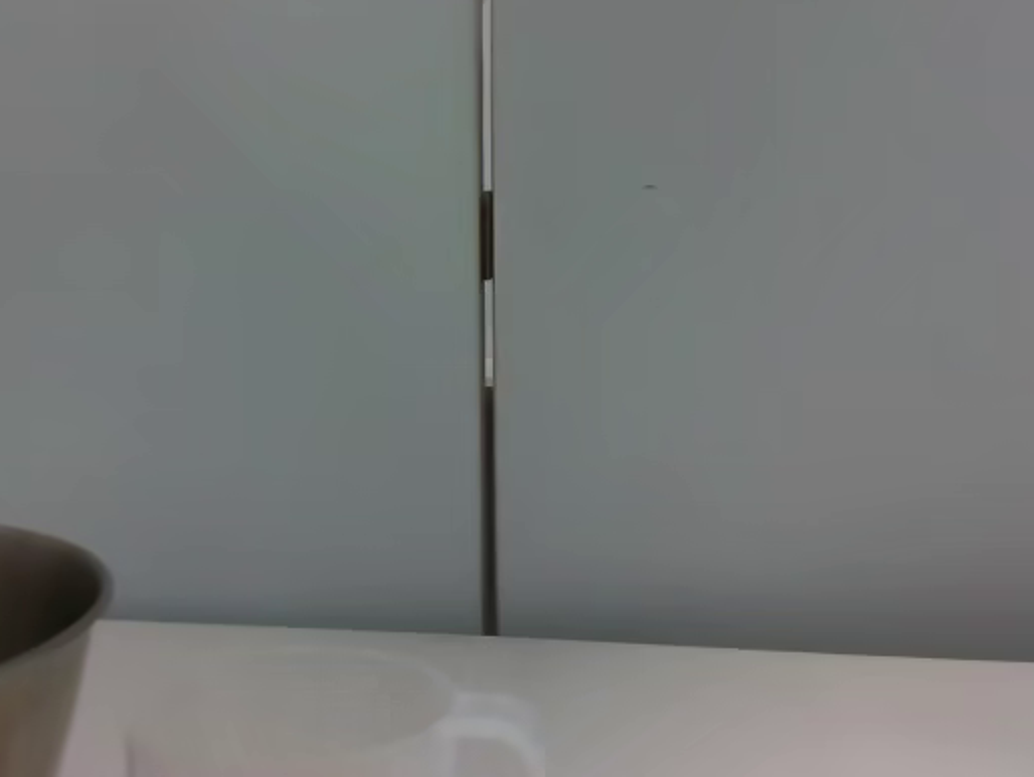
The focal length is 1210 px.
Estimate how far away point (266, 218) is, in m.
0.59
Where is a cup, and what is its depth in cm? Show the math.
Position in the image: (306, 711)
Edge pixels: (155, 711), (528, 711)
Apparent size = 528 - 155 = 373 px
True size ≈ 14.9 cm
Depth = focal length * true size / apparent size = 1210 * 14.9 / 373 = 48.3 cm
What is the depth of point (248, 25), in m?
0.59
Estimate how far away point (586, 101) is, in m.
0.57
